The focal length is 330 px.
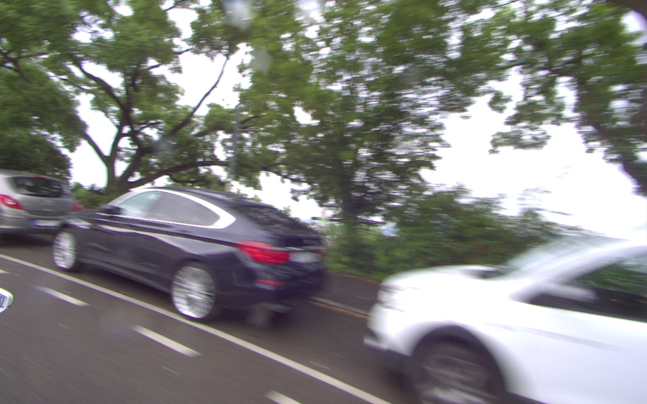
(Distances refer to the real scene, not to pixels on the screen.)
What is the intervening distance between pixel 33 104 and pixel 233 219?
41.1ft

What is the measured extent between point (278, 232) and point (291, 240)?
188mm

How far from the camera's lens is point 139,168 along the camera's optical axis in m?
15.7

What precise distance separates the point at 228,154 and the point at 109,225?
9.61 metres

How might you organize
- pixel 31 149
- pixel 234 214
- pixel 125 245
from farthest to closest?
pixel 31 149, pixel 125 245, pixel 234 214

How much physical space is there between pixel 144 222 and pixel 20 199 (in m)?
4.16

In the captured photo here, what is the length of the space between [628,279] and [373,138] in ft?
18.8

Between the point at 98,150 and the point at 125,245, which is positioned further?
the point at 98,150

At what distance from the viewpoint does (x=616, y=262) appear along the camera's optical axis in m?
2.15

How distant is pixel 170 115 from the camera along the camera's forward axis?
16765 millimetres

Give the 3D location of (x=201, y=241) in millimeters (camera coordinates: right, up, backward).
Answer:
(-1476, -353, -3973)

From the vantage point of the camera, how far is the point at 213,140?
18545 millimetres

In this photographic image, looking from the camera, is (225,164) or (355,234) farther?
(225,164)

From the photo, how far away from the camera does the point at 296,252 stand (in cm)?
410

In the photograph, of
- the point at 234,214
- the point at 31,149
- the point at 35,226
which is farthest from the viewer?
the point at 31,149

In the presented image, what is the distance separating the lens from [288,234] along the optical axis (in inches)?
163

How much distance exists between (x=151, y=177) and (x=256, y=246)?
13.2 metres

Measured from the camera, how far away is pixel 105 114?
15.3m

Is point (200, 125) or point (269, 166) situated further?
point (200, 125)

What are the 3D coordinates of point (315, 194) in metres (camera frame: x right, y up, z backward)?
(-0.53, 0.95, -19.36)

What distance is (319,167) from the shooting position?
33.5 feet

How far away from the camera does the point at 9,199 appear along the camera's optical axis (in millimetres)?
6483

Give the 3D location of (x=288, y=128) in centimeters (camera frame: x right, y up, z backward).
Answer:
(-93, 202, -843)
